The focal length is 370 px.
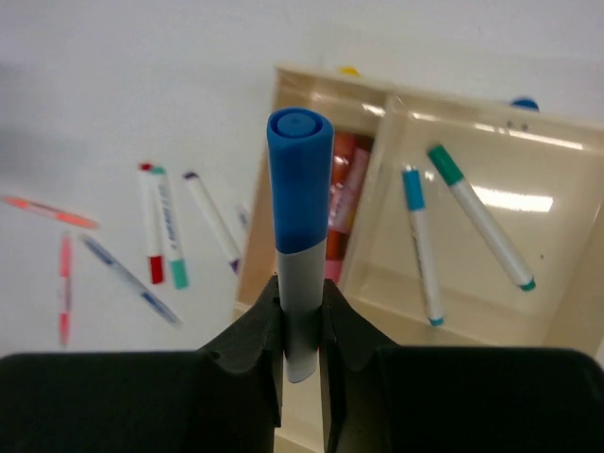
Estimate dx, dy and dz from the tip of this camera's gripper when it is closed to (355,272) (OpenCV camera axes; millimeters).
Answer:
(37, 9, 127)

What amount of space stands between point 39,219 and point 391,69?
42.1 centimetres

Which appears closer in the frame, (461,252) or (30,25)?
(461,252)

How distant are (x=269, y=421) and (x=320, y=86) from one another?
0.750 feet

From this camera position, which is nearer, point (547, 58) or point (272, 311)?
point (272, 311)

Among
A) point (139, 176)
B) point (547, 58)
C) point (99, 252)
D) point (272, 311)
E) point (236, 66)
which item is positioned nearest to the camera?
point (272, 311)

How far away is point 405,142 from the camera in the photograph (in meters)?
0.278

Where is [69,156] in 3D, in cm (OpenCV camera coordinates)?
(-25.7, -8.1, 39.5)

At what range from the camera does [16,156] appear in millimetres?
422

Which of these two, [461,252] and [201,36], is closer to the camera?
[461,252]

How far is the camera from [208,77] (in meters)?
0.324

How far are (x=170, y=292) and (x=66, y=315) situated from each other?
16.6 centimetres

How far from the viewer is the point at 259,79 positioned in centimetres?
30.9

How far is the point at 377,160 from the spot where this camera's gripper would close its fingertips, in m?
0.107

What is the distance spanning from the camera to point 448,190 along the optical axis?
0.274 meters

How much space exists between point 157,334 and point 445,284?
0.303 m

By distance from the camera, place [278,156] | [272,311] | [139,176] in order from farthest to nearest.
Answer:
[139,176]
[272,311]
[278,156]

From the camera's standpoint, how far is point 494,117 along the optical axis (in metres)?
0.221

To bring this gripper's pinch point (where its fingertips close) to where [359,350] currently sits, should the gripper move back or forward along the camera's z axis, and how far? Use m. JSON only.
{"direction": "back", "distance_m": 0.072}

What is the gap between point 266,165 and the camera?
250 mm

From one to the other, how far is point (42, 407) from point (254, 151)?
305mm

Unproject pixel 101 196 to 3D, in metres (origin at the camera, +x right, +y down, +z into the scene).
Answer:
(-0.220, -0.036, 0.390)

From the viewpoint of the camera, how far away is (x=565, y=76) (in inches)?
9.48

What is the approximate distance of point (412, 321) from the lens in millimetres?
298

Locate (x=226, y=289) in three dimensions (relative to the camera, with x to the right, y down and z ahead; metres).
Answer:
(-0.080, 0.056, 0.361)

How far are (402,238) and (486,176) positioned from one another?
0.247 feet

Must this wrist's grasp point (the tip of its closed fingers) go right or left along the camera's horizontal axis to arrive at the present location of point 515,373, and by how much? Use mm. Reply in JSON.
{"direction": "right", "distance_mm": 21}
